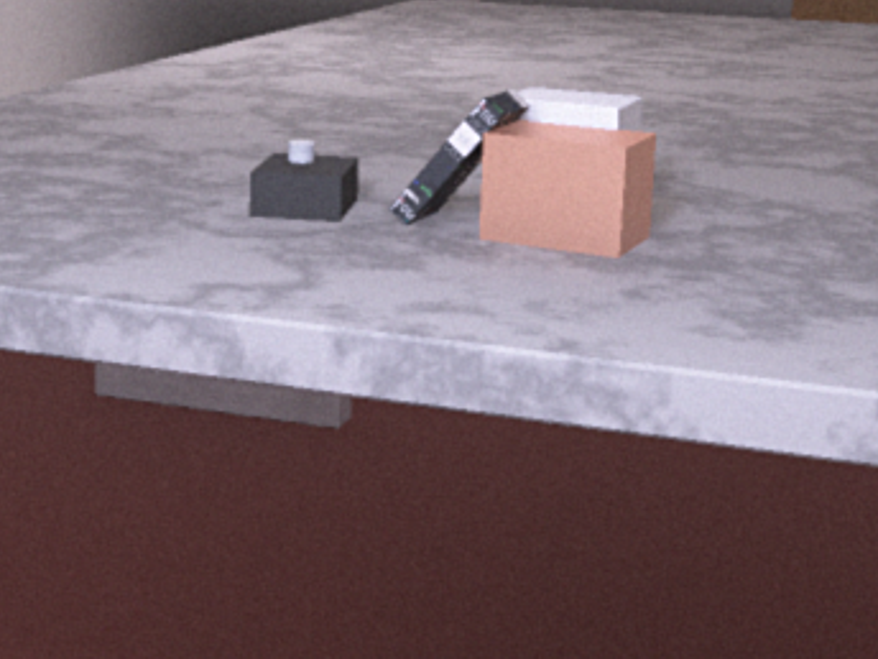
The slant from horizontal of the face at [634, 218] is 90 deg.
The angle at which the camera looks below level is 16 deg.
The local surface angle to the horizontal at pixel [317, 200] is 90 deg.
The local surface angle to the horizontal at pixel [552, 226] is 90 deg.
